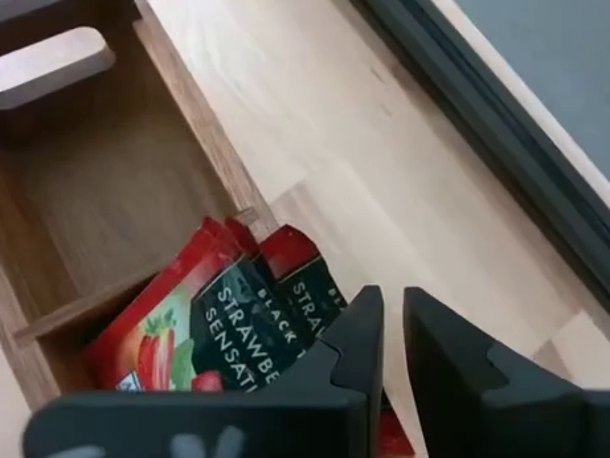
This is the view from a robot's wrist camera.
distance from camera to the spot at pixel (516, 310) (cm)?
About 17.2 cm.
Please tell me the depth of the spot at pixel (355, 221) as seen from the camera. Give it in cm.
It's roughly 17.9 cm from the lens.
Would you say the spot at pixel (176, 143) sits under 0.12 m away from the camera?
no
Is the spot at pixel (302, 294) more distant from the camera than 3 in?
yes
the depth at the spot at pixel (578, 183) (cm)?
Its depth is about 17.7 cm.
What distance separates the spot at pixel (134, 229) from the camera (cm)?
The depth is 16.9 cm.
